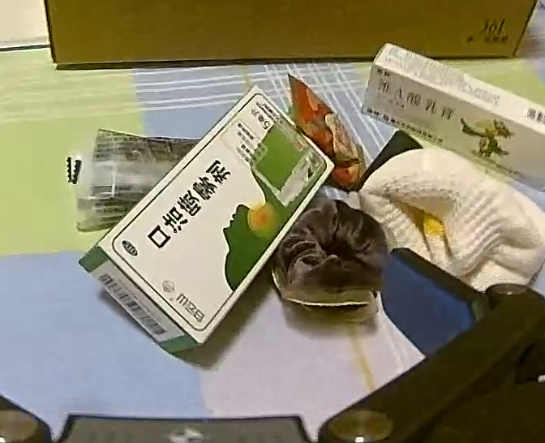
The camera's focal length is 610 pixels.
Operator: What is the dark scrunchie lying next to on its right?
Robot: It is next to a white textured fabric item.
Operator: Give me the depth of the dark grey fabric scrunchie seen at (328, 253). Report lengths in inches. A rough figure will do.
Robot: about 10 in
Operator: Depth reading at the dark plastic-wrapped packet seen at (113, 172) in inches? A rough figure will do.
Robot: about 11 in
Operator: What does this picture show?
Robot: Two printed cartons, small packets, a dark scrunchie and a white textured fabric item lie on a checked cloth in front of a large brown box, with black gripper parts at the bottom edge.
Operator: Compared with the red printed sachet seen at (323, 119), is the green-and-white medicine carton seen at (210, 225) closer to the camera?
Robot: yep
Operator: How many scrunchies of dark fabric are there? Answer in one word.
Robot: One
